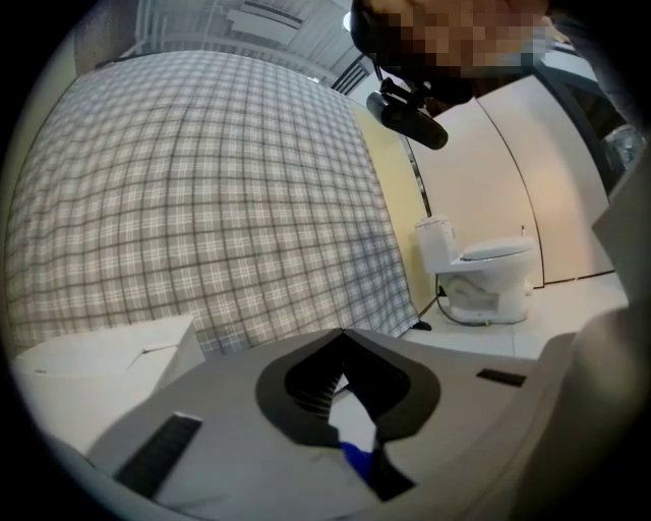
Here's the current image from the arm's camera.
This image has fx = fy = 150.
Q: distance between the surface at (333, 258) and the white toilet at pixel (476, 277)? Answer: approximately 0.780 metres
Which object lies further away from the lens, the white toilet at pixel (476, 277) or the surface at (200, 182)? Answer: the white toilet at pixel (476, 277)
Depth of the plaid wall at pixel (203, 184) from the viewer? Answer: approximately 0.316 metres
Verify: the surface at (474, 271) has smaller depth from the camera than the surface at (453, 286). (yes/no) Answer: yes
Tell me how far into the scene the surface at (375, 212) sits, measured from the camera. Answer: approximately 0.738 metres
Camera-to-surface at (333, 258) range? Answer: approximately 0.544 metres
